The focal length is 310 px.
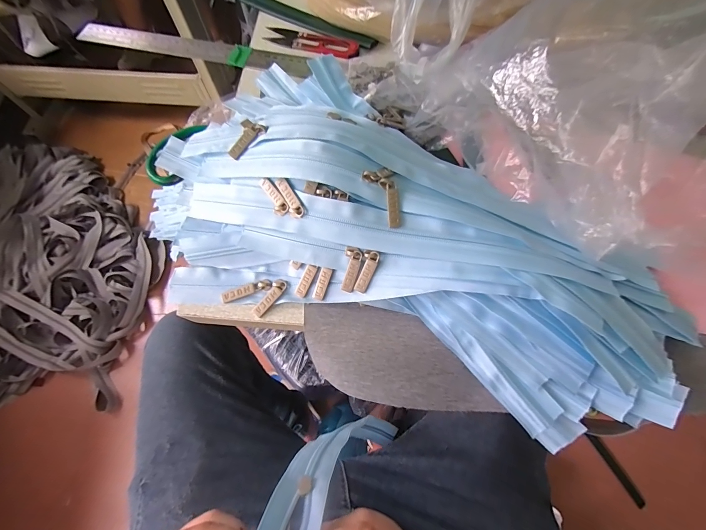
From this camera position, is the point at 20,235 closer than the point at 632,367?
No

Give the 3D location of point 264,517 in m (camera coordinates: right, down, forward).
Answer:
(-0.055, 0.157, 0.194)

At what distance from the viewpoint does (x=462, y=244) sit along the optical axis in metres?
0.24

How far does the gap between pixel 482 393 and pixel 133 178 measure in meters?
1.33

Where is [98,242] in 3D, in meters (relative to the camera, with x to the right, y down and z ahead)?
(-0.812, -0.071, 0.999)

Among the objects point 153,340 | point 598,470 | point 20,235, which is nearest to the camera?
point 153,340

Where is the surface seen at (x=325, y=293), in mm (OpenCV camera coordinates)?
(-23, 24, 267)

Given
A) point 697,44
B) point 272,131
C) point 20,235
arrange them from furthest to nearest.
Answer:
point 20,235, point 272,131, point 697,44

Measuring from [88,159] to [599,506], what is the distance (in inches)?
75.54

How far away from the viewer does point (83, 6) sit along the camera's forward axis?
103.1 centimetres

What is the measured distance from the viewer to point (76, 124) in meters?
1.21

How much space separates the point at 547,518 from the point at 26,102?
1796 millimetres

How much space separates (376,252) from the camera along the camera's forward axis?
9.73 inches

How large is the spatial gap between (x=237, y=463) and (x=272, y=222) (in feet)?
1.01

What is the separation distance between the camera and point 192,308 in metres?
0.27

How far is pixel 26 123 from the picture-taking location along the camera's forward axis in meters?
1.16

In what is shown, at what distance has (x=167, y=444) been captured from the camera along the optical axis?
0.38 m

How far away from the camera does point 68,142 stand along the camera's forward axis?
1196 millimetres

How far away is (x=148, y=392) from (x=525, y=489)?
50.5 centimetres

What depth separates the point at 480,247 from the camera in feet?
0.78

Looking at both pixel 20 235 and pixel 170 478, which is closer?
pixel 170 478

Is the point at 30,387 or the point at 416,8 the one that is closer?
the point at 416,8

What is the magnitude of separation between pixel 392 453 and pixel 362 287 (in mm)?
295
